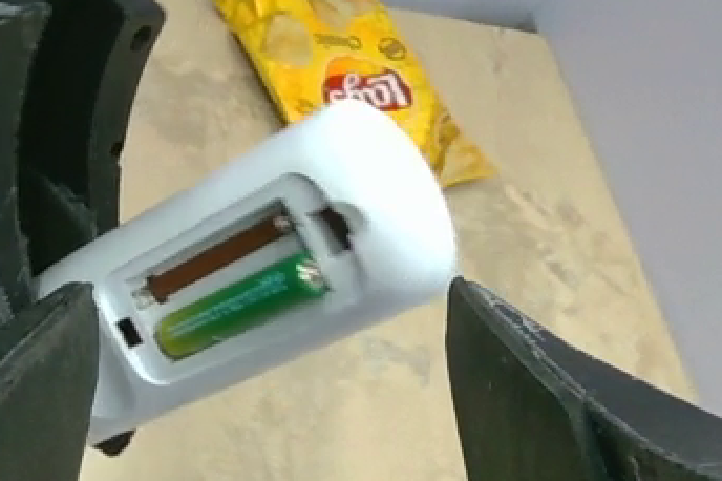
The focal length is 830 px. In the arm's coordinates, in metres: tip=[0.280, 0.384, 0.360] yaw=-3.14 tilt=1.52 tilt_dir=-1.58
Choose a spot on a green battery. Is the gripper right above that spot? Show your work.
Green battery: pixel (292, 282)
Where the gripper would land: (214, 376)
Gap right in the picture ≈ 0.007 m
Gap up in the picture ≈ 0.009 m
Picture right, in the arm's axes = (cos(yaw), sin(yaw)) = (cos(-3.14), sin(-3.14)) = (-1.000, -0.002)
Picture up, in the arm's axes = (-sin(yaw), cos(yaw)) = (0.002, -1.000)
Move = gap right × picture right + gap up × picture up = 0.007 × (-1.000, -0.002) + 0.009 × (0.002, -1.000) = (-0.007, -0.009) m
New position = tip + move = (0.280, 0.384) + (-0.007, -0.009) = (0.273, 0.375) m
Length of the move = √((-0.007)² + (-0.009)²) = 0.011 m
Lined up (within 0.02 m)? 0.011 < 0.02, so yes
